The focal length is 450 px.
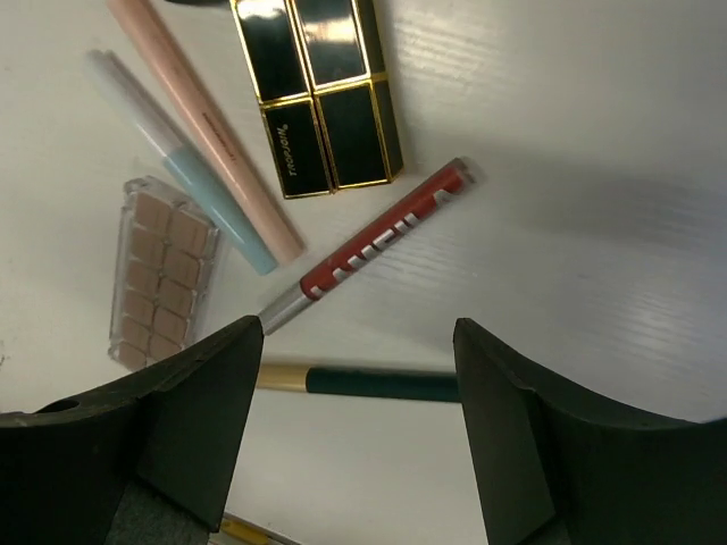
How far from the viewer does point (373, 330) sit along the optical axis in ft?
0.736

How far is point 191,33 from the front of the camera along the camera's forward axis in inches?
7.30

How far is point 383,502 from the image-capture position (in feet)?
0.919

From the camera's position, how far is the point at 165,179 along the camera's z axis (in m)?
0.222

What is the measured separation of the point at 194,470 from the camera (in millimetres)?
96

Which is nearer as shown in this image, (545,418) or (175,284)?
(545,418)

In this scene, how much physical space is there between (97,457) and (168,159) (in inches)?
6.88

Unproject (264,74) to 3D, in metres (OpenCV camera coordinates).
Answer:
(-0.040, -0.072, 0.164)

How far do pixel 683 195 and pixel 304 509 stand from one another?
0.292 m

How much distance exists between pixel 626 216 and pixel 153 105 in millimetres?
209

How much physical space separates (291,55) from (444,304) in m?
0.122

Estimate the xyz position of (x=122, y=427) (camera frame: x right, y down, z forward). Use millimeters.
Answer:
(-39, 25, 69)

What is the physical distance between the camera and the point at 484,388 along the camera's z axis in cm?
10.7

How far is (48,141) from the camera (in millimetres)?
233

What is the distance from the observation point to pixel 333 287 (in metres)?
0.209

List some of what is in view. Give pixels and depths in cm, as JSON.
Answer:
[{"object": "red pencil", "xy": [369, 241], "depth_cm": 19.4}, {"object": "black-and-gold palette", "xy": [324, 95], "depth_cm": 16.1}, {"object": "green-and-gold pencil", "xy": [364, 383], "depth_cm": 22.9}]

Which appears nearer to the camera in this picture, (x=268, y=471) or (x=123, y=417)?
(x=123, y=417)

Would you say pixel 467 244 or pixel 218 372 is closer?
pixel 218 372
